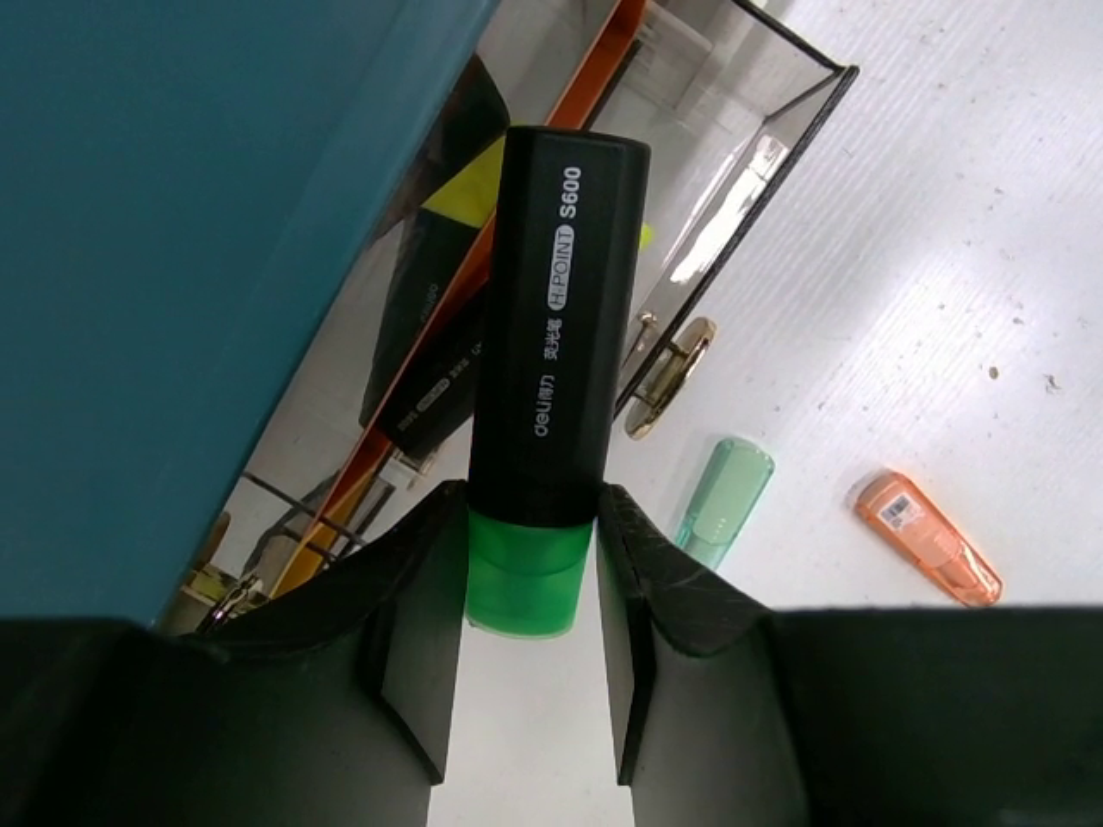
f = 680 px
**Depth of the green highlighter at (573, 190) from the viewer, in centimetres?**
10.8 centimetres

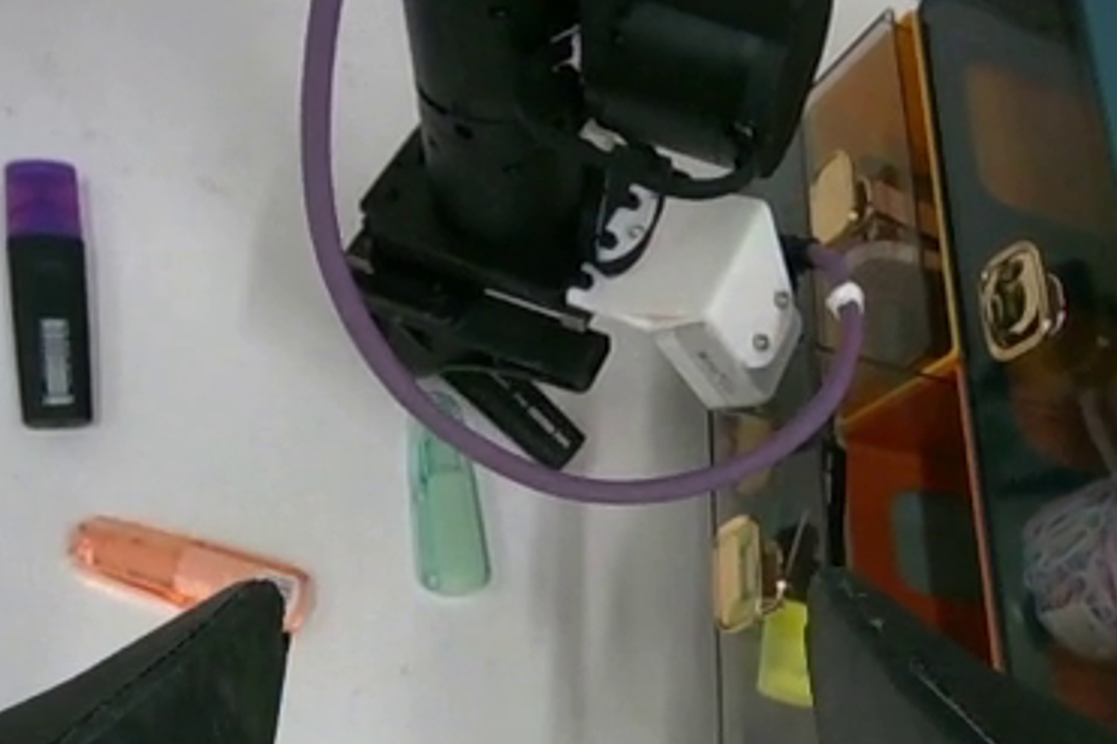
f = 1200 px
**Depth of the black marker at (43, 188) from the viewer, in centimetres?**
44.5 centimetres

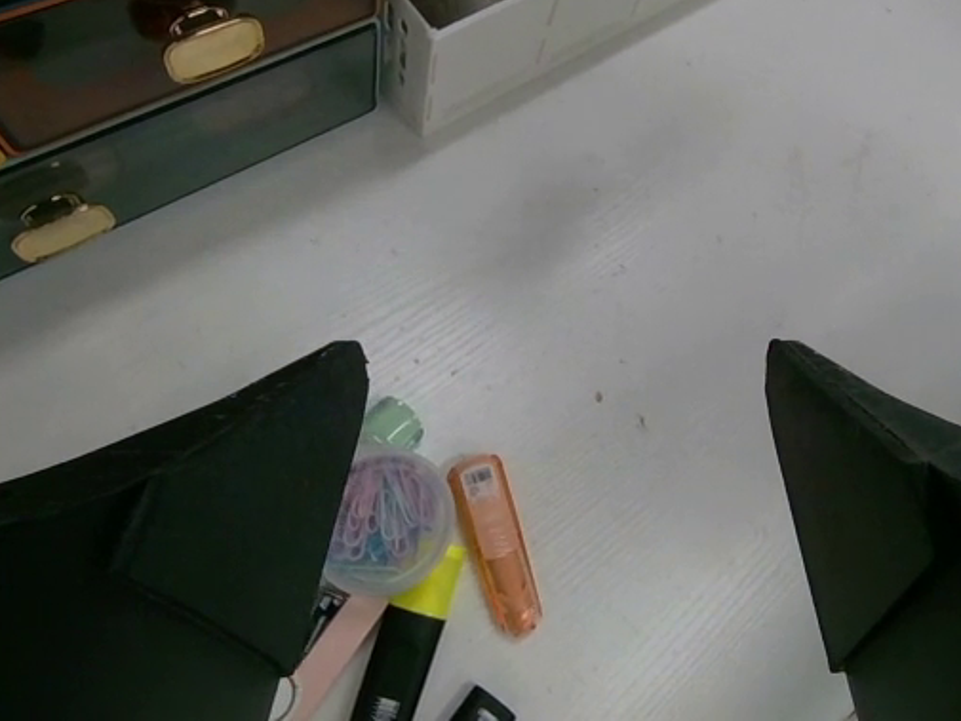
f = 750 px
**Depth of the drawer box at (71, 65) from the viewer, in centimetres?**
26.7 centimetres

